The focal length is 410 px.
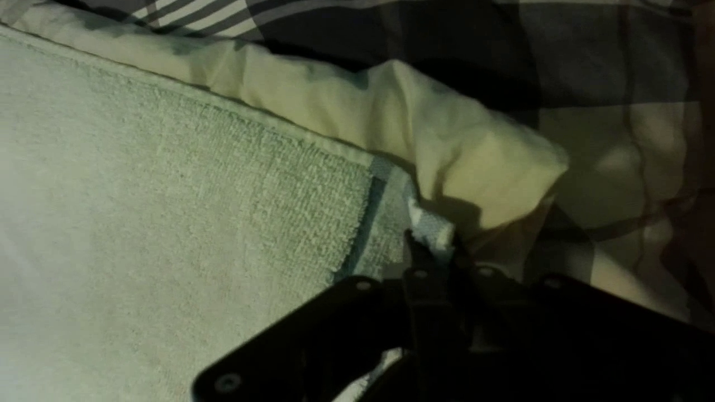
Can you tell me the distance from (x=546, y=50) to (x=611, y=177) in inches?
3.43

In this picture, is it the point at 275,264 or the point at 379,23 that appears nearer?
the point at 275,264

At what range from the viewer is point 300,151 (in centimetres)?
18.0

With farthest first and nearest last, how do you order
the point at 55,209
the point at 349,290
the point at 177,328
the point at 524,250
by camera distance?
the point at 55,209, the point at 177,328, the point at 524,250, the point at 349,290

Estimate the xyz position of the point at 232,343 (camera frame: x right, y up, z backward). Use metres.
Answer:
(-0.060, -0.065, -0.192)

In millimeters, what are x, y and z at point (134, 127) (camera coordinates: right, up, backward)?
(-116, 40, -212)

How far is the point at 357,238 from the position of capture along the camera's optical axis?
0.565ft

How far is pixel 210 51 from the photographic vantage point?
0.687 ft

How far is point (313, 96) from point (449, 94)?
2.34 inches

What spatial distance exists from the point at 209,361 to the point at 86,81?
16.6 cm

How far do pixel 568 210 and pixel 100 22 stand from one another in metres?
0.292

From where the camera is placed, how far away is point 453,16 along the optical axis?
22.1 cm

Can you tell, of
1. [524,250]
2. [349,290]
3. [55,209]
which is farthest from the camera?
[55,209]

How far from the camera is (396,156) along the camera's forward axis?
17.3 centimetres

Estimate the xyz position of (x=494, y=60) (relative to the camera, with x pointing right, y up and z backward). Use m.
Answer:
(0.073, 0.079, -0.224)

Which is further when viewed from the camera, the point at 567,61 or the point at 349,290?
the point at 567,61

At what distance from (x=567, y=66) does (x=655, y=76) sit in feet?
0.265

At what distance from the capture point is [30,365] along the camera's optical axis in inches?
10.38

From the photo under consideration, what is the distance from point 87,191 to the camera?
22.8cm

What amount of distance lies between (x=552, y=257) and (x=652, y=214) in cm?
10.7

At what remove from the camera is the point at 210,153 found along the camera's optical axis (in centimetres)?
19.5

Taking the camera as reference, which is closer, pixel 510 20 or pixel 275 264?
pixel 275 264

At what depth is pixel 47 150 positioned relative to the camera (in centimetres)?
23.9
